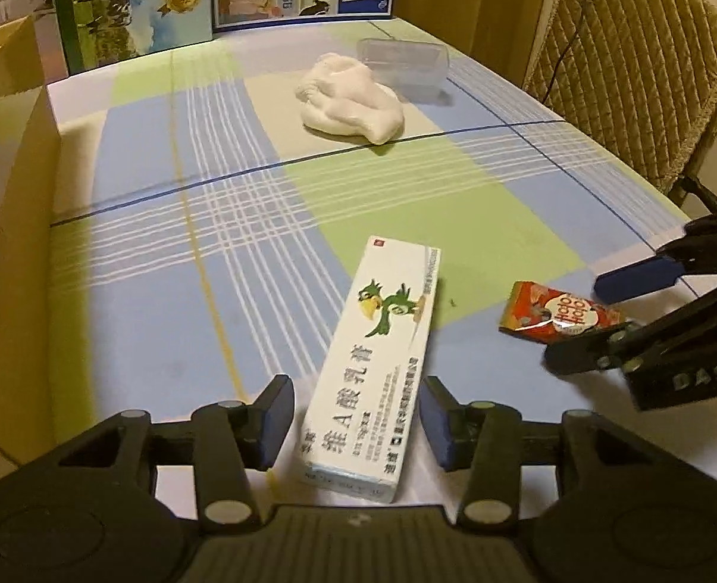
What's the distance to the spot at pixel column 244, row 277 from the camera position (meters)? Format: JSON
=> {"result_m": 0.240}
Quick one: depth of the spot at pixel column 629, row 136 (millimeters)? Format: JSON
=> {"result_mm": 691}
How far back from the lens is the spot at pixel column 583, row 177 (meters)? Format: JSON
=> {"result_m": 0.338}
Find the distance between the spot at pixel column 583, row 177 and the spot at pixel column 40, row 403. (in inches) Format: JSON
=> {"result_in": 16.2}
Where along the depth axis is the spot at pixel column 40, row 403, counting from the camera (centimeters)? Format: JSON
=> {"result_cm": 16.0}
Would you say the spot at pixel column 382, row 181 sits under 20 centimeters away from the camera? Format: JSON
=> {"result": false}
